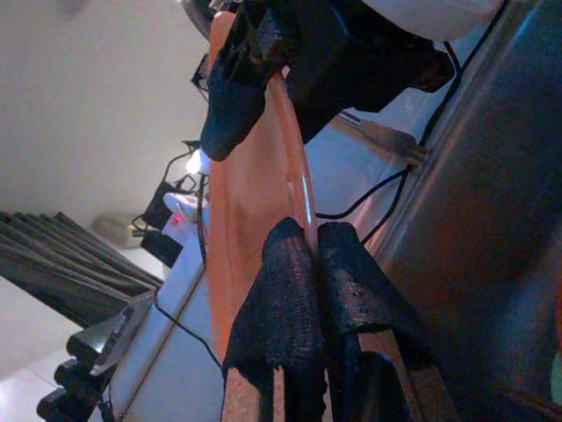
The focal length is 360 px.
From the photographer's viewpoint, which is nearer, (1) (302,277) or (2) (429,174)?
(1) (302,277)

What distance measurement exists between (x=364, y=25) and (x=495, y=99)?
387mm

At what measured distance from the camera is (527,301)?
37.2cm

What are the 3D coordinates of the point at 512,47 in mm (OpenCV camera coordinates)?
(254, -186, 400)

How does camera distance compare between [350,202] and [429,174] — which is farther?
[350,202]

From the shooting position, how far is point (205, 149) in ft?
0.613

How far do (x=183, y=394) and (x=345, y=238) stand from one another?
52.2 cm

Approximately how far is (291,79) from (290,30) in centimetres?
1.5

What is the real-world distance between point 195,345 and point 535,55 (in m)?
0.557

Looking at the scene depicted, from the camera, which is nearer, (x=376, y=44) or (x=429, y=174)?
(x=376, y=44)

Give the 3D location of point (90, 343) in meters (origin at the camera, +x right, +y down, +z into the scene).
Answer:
(-0.323, 0.216, 0.581)

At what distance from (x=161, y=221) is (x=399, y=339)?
56.8cm

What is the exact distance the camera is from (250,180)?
20.7 cm

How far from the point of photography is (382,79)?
4.59 inches

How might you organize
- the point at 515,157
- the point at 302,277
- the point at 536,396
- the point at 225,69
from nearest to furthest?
the point at 302,277 < the point at 225,69 < the point at 536,396 < the point at 515,157

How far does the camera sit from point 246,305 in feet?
0.235

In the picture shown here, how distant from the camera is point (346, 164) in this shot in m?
0.513

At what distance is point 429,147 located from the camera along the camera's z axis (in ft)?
1.529

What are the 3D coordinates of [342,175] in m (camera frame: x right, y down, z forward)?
(0.080, -0.052, 0.513)

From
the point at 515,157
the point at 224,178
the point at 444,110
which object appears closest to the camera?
the point at 224,178

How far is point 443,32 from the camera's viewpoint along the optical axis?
0.305 ft

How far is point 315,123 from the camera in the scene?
0.508ft
